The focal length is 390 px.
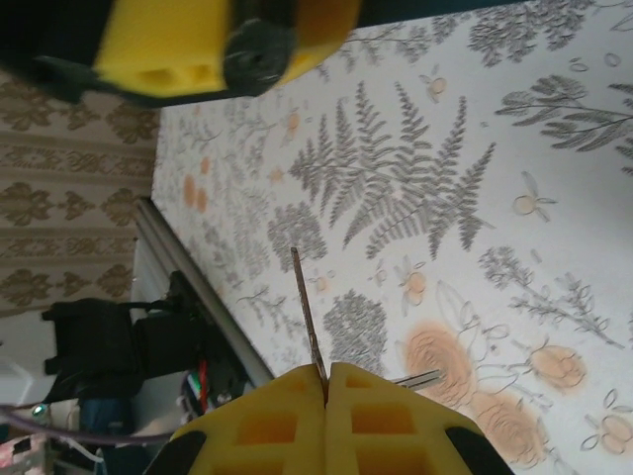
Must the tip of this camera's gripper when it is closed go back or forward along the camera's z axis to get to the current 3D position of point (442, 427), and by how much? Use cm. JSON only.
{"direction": "back", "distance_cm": 3.0}

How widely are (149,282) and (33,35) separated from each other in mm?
554

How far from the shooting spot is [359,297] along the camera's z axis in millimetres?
238

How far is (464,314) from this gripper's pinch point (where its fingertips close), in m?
0.112

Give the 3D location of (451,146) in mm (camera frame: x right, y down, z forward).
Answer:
(64, -44, 186)

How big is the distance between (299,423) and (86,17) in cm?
9.3

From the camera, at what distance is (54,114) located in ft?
1.738

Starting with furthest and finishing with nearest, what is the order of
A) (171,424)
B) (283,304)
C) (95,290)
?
(95,290) → (171,424) → (283,304)

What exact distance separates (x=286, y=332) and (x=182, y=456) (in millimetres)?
251

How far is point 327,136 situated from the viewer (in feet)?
0.845

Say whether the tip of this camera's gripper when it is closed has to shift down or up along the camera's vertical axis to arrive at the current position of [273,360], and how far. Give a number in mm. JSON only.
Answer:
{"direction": "down", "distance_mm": 67}

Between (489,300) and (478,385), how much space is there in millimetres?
41

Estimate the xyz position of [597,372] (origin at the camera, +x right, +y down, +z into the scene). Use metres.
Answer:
(0.103, 0.050, 0.141)

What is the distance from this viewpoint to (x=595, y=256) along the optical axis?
0.140 meters

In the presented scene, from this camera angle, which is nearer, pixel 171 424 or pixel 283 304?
pixel 283 304

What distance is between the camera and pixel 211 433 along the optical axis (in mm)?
62

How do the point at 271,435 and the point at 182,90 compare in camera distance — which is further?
the point at 182,90

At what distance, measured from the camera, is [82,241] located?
2.047ft

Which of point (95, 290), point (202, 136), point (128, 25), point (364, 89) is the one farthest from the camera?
point (95, 290)

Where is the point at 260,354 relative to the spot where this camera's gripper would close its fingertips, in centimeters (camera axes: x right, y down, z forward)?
(-5.3, 6.7, 24.4)

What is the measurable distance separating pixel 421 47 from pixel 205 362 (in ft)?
1.163

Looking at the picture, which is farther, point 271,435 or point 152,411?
point 152,411

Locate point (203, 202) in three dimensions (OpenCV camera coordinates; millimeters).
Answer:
(-128, -39, 427)

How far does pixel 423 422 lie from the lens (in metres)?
0.065

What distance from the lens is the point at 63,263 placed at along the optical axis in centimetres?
62.3

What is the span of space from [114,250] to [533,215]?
0.669 metres

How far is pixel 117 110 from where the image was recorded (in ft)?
1.874
